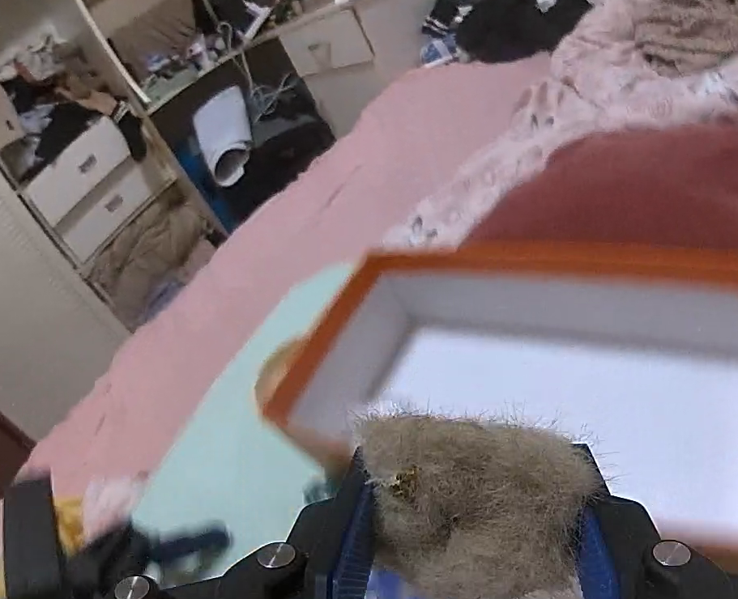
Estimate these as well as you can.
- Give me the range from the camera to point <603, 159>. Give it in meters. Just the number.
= 0.345
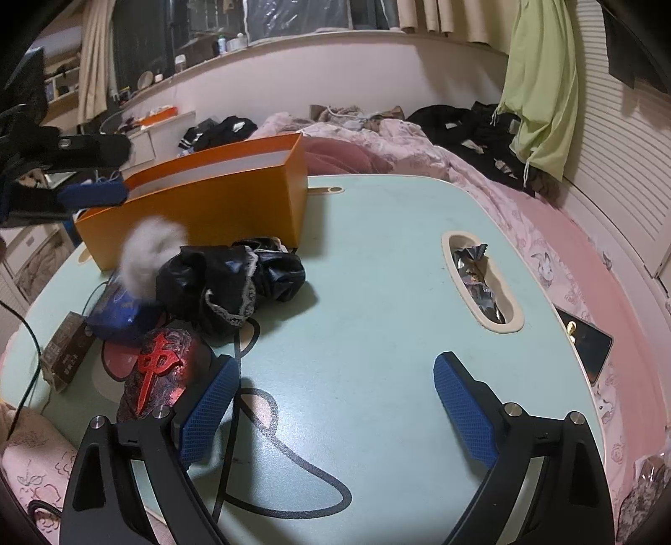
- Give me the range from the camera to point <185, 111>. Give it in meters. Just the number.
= 1.146
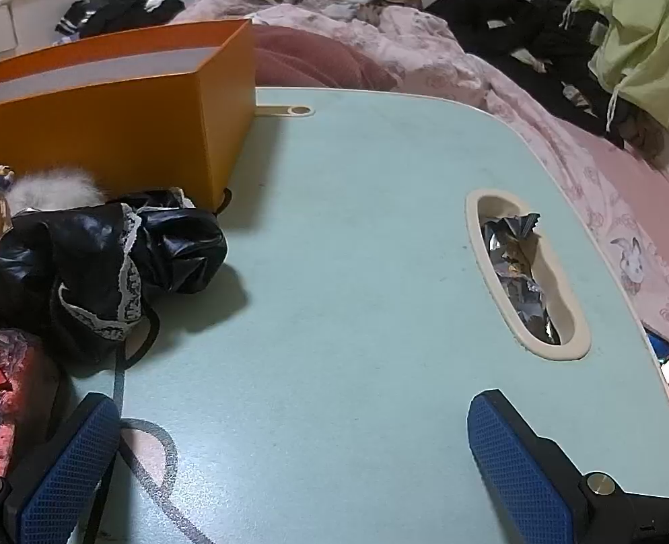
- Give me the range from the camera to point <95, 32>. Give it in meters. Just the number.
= 1.029
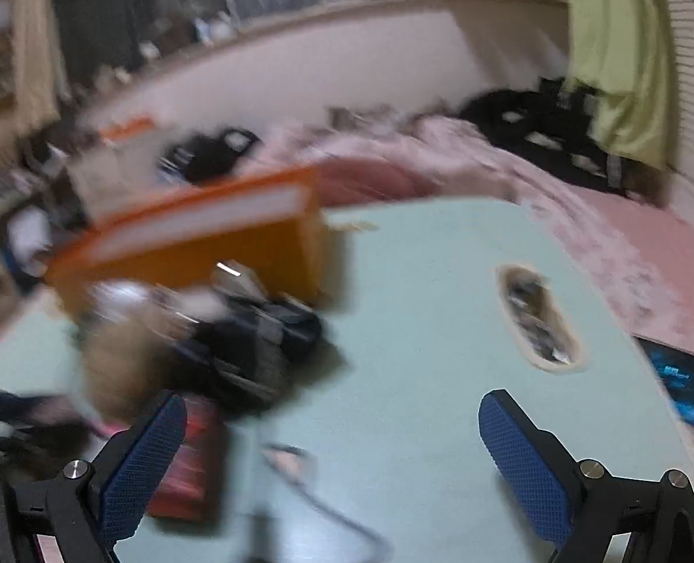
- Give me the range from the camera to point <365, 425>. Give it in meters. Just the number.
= 0.158
